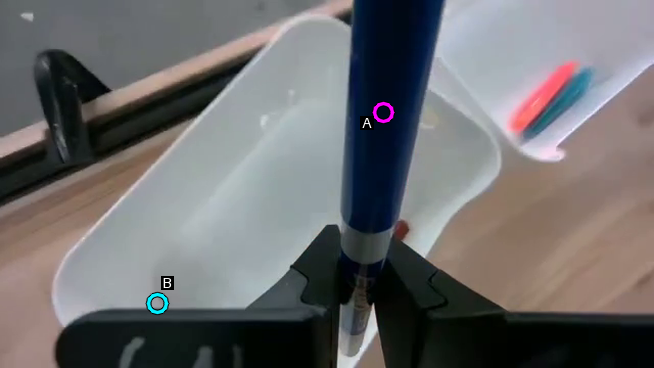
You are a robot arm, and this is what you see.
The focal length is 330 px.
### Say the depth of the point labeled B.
20.9cm.

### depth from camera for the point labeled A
5.0cm.

